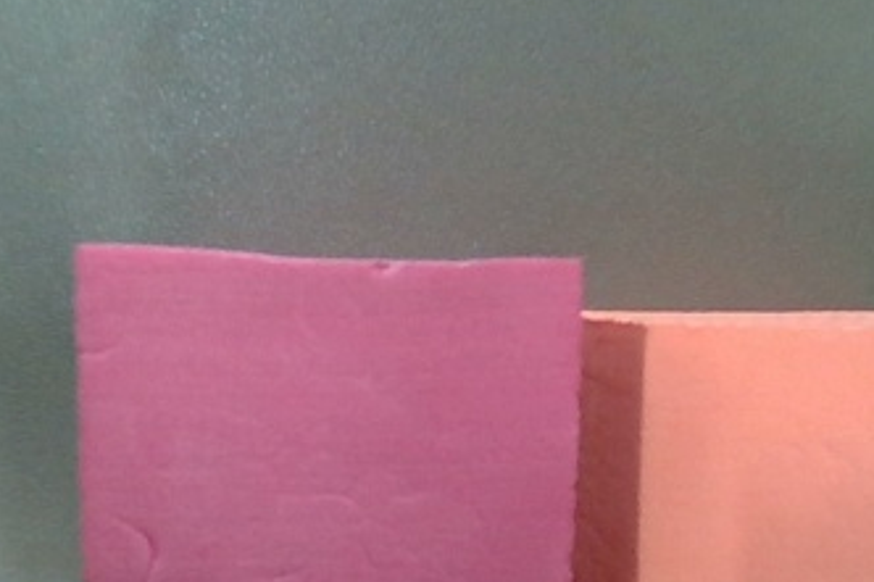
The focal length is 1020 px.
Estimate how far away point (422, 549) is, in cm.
11.7
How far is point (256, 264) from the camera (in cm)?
11.3
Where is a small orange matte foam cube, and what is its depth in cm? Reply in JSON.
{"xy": [841, 512], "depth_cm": 11.6}
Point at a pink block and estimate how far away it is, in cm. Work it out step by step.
Location: (327, 446)
Opposite edges: (82, 486), (571, 498)
Apparent size = sqrt((571 - 82)^2 + (498 - 486)^2) = 489 px
Actual size ≈ 5.6 cm
Distance from the camera = focal length * actual size / apparent size = 1020 * 5.6 / 489 = 11.7 cm
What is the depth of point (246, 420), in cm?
11.4
